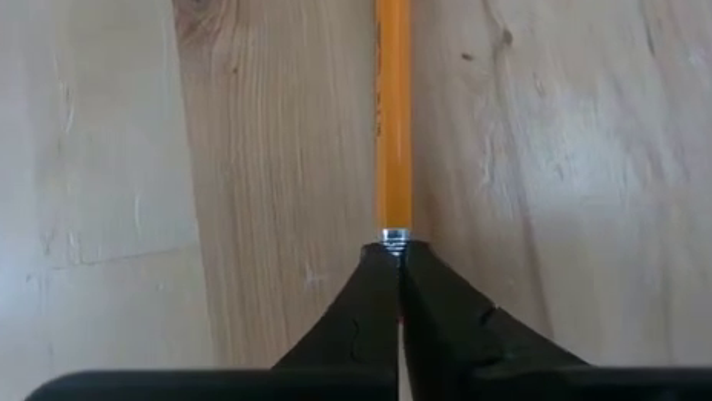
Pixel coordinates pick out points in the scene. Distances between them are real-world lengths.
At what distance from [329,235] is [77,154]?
56mm

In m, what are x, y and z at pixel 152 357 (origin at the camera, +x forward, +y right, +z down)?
(0.101, -0.041, 0.031)

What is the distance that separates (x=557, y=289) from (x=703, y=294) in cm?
2.2

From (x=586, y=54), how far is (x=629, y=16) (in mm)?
11

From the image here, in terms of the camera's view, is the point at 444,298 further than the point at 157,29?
No

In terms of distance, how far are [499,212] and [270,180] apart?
1.67 inches

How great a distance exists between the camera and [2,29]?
0.109m

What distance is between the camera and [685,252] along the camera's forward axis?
8.0cm

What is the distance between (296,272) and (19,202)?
0.067 meters

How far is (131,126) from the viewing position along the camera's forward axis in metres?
0.099

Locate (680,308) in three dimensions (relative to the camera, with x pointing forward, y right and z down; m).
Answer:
(0.080, 0.052, 0.017)

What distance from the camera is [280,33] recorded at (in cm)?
9.6

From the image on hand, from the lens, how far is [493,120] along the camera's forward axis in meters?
0.089

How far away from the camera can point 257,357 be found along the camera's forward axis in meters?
0.097

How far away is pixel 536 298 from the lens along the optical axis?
0.085m

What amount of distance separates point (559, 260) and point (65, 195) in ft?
0.319

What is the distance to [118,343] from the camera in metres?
0.102

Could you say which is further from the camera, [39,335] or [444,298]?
[39,335]

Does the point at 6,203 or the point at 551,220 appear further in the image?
the point at 6,203

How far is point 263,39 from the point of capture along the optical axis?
96 mm

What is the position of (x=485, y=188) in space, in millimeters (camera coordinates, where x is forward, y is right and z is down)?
(90, 23, -2)
